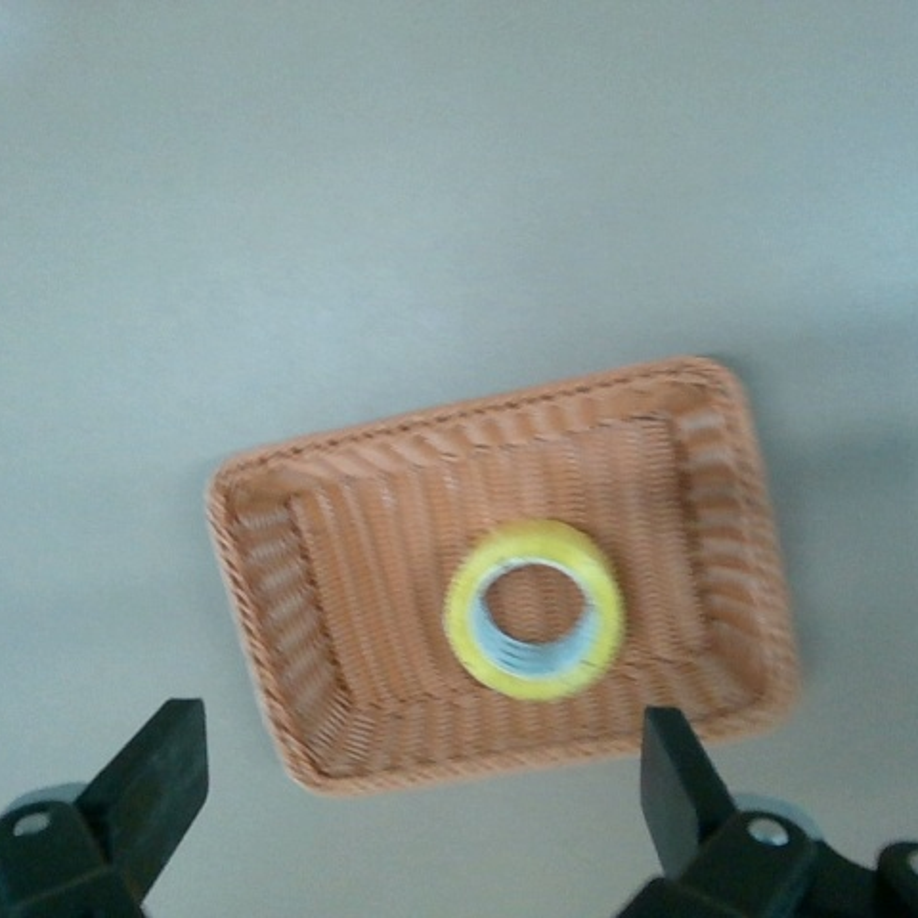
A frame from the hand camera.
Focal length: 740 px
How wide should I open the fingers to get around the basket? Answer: 0.242 metres.
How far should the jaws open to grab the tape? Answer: 0.117 metres.
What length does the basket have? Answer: 0.347 metres.
